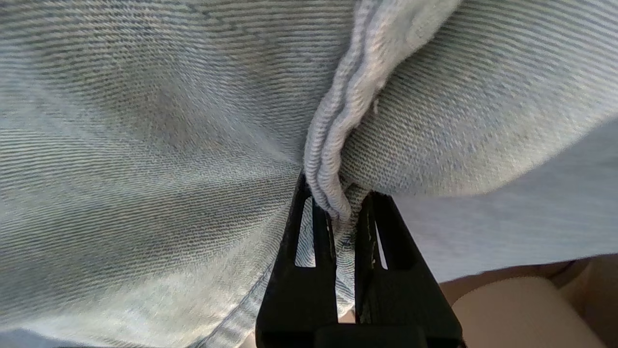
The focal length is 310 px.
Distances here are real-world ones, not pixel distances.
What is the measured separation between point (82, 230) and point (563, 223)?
21.9cm

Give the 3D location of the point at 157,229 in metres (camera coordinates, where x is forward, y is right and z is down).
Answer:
(0.129, -0.064, 0.022)

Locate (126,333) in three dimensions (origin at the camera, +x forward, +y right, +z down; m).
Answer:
(0.153, -0.093, 0.079)

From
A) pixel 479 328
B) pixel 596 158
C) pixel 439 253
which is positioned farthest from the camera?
pixel 479 328

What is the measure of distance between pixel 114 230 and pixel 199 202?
3.8 centimetres

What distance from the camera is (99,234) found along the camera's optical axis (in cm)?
12.6

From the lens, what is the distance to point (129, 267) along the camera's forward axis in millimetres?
134

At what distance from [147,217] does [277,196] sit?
0.178 feet

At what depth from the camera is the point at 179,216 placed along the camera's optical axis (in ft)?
0.418

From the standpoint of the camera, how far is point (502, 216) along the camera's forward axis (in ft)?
0.488

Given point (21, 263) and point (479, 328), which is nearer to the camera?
point (21, 263)

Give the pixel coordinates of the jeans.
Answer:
(145, 145)

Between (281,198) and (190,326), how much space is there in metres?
0.093

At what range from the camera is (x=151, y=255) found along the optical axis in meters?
0.133

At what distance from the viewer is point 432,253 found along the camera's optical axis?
0.556 ft

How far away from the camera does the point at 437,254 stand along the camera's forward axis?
0.559ft

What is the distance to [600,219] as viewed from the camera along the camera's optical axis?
14.8 centimetres

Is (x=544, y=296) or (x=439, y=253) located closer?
(x=439, y=253)
